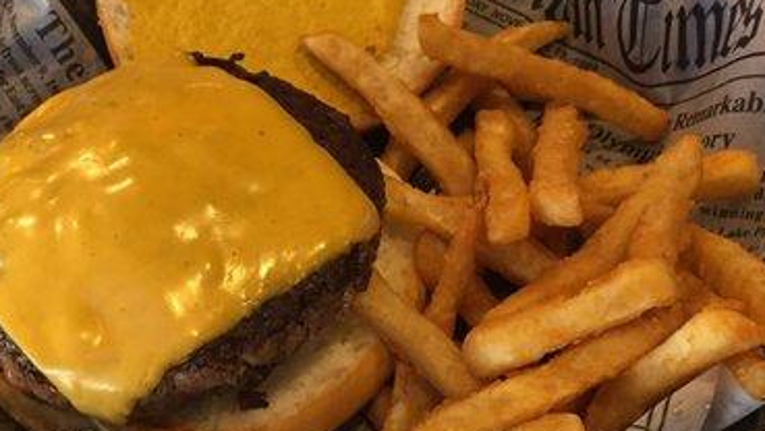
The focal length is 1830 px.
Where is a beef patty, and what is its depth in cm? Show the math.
Position in the image: (270, 315)
Opposite edges: (59, 407), (378, 170)
Span in pixels = sqrt((378 - 59)^2 + (407 - 170)^2) = 397 px
Physical span ≈ 9.9 cm
Distance = focal length * physical span / span in pixels = 1830 * 9.9 / 397 = 45.6 cm
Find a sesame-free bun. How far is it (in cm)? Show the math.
Position in the image: (222, 421)
Opposite edges: (19, 421), (376, 392)
Span in pixels = sqrt((376 - 19)^2 + (421 - 392)^2) = 358 px
Physical span ≈ 9.2 cm
Distance = focal length * physical span / span in pixels = 1830 * 9.2 / 358 = 47.0 cm
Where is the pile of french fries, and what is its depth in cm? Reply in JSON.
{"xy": [558, 270], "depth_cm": 46.6}
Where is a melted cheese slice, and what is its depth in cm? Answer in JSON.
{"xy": [148, 226], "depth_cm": 45.4}
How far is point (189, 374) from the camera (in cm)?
44.5
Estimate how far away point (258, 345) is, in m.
0.453
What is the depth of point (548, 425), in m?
0.427
